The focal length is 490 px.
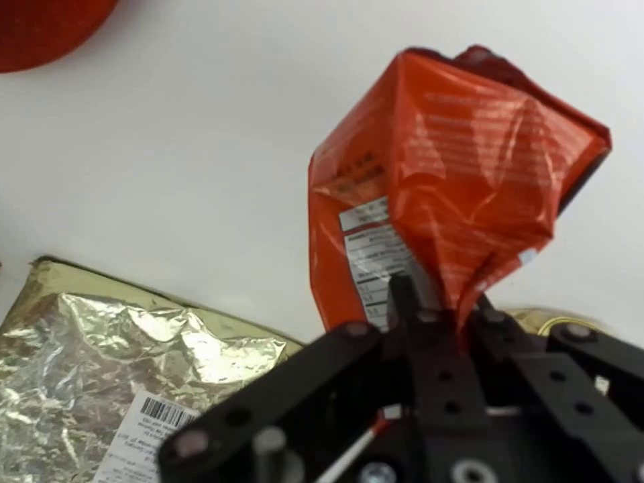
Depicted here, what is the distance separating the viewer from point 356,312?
0.578 feet

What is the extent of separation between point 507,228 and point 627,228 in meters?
0.239

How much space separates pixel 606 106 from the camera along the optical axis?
25.6 cm

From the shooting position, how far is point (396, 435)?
90mm

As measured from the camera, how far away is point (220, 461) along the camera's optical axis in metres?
0.082

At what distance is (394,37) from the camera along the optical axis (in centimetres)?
24.7

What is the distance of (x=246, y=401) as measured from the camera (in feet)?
0.317

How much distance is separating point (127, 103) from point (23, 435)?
0.276 m

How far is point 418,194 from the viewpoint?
131 mm

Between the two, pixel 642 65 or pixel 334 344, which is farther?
pixel 642 65

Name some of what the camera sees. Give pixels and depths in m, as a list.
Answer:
- gold foil bag (82, 368): 0.411 m
- orange bag (471, 154): 0.128 m

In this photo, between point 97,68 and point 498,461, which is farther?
point 97,68

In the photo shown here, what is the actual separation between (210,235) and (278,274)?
0.064m

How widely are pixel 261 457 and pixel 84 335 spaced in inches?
15.04

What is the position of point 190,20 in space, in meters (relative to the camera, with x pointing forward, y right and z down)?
(0.258, -0.068, -0.115)

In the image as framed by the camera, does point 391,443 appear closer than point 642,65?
Yes

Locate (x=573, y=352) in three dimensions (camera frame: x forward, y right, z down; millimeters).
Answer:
(113, 59, 26)

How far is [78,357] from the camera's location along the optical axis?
412 millimetres
